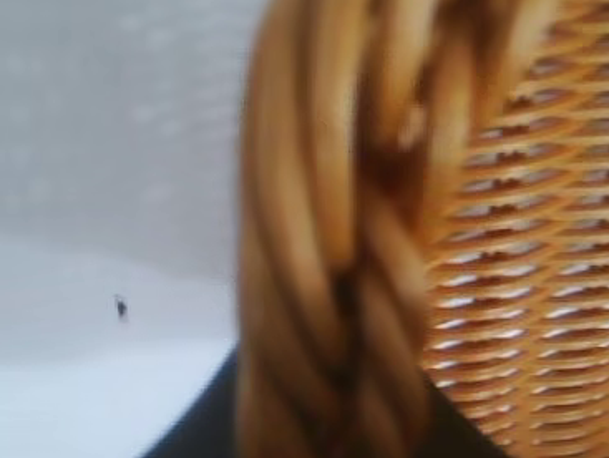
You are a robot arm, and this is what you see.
Depth to the surface at 194,377, please. about 242 mm
Is the camera closer to the surface at 9,384 than to the surface at 510,218? (yes/no) no
If I'm looking through this camera, how far away is the surface at 95,103? about 205 mm
Is the surface at 175,443 nearer the camera than the surface at 112,287 is? (yes/no) yes
